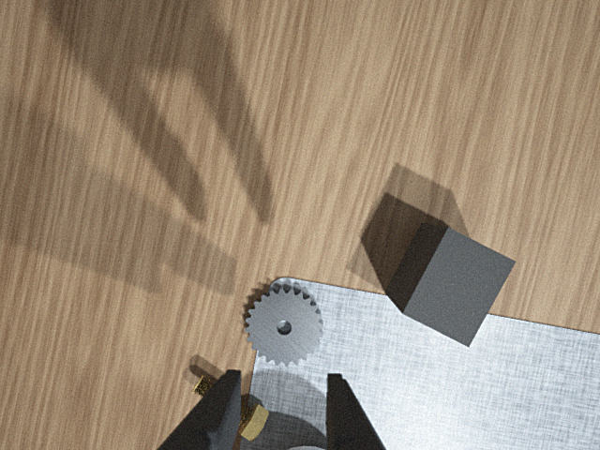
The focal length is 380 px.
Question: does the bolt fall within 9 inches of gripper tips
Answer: Yes.

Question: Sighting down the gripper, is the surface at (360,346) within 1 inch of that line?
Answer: No.

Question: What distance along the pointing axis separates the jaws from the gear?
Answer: Roughly 3.3 inches.

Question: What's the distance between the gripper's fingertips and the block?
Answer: Roughly 3.8 inches.

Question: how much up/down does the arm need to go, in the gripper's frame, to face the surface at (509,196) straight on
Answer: Up 3.1 inches.

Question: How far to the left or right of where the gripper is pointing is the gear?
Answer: Left 0.3 inches.

